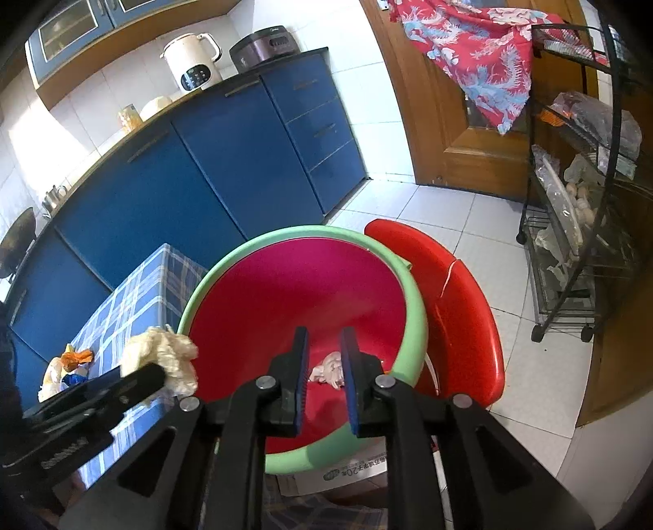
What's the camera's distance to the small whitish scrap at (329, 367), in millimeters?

approximately 379 mm

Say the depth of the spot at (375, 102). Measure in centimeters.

approximately 94.7 cm

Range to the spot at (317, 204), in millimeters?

approximately 1114 mm

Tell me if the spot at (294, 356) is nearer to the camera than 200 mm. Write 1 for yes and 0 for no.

1

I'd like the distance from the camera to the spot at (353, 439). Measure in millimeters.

approximately 115 mm

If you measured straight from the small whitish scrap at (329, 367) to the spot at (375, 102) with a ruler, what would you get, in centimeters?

approximately 110.6 cm

